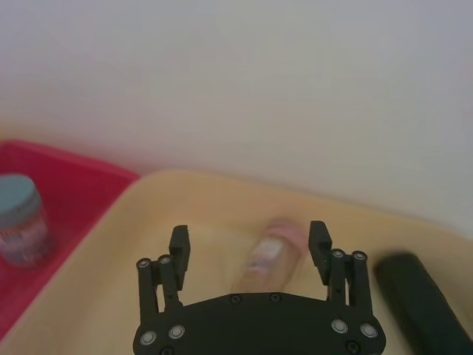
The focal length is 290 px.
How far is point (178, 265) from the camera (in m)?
0.147
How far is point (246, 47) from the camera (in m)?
0.234
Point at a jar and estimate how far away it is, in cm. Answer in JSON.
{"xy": [267, 257], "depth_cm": 27.2}
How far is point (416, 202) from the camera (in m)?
0.275
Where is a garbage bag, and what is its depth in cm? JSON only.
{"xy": [424, 305], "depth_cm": 24.5}
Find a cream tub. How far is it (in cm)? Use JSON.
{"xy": [148, 222], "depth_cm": 30.7}
